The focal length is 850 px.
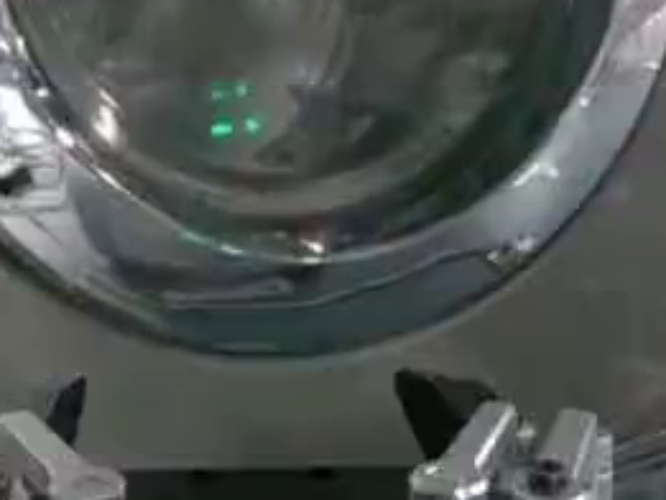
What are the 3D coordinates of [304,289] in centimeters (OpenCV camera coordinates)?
(-2.0, 2.5, 54.1)

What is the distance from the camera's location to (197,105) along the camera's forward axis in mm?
518

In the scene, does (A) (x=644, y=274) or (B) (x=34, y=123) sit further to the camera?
(A) (x=644, y=274)

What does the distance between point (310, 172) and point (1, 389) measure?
23.7cm

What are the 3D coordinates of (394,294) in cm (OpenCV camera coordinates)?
(3.8, 2.8, 56.5)

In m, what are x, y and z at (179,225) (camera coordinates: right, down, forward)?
(-0.093, -0.015, 0.501)

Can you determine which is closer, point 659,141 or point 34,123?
point 34,123

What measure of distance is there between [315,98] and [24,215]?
0.657 feet

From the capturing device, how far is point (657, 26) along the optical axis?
1.894 feet

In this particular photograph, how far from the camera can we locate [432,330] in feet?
1.94

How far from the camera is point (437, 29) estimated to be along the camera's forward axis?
559 millimetres

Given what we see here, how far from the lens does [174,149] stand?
519 millimetres

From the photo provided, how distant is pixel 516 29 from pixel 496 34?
1.3 centimetres

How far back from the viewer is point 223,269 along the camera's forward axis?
516mm

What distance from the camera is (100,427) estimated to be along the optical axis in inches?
20.36

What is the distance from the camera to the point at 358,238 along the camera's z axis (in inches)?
21.72

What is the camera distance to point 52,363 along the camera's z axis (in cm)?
49.6

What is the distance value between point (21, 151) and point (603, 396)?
1.488 feet

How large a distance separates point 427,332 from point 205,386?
156 mm

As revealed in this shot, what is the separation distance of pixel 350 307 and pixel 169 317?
11.9 centimetres
